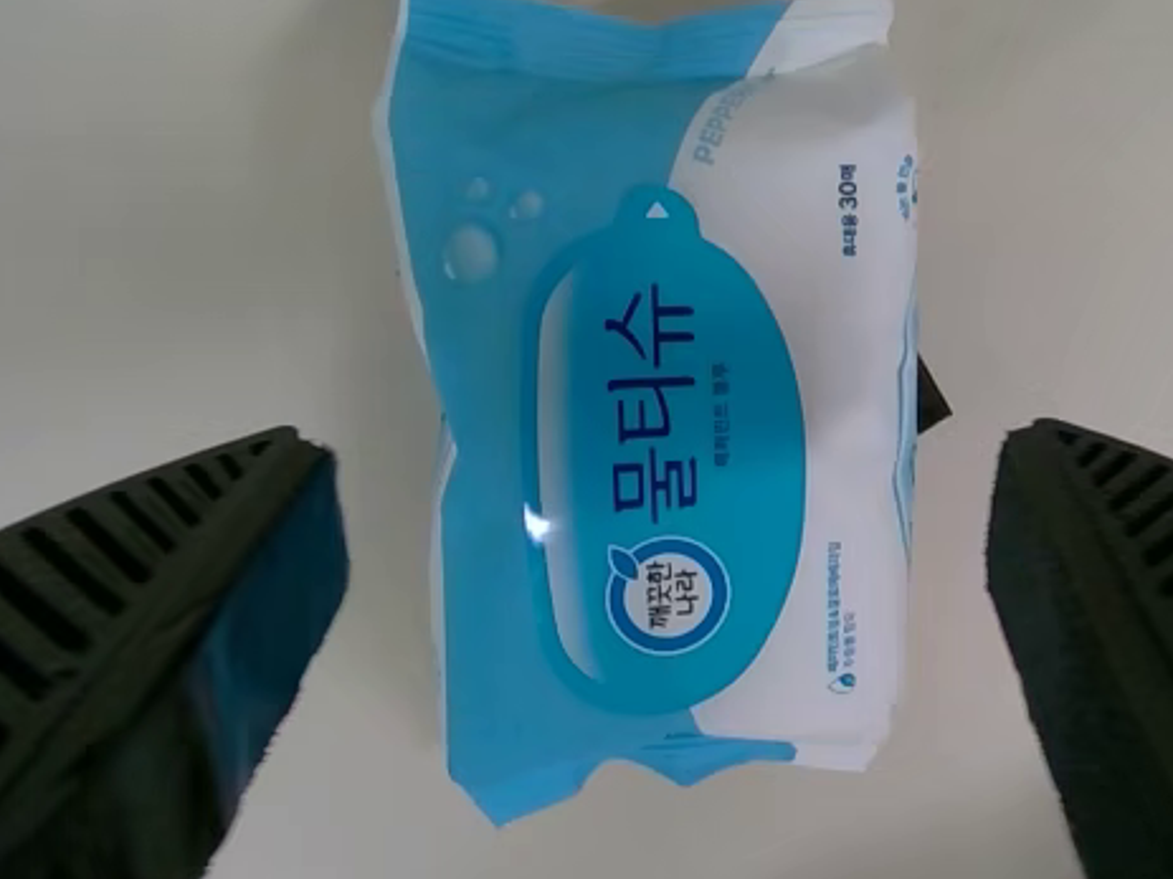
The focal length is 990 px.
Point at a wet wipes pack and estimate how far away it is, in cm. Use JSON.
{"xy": [652, 221], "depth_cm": 14.5}
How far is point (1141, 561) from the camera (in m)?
0.090
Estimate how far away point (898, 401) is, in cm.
15.4
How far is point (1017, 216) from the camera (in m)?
0.200
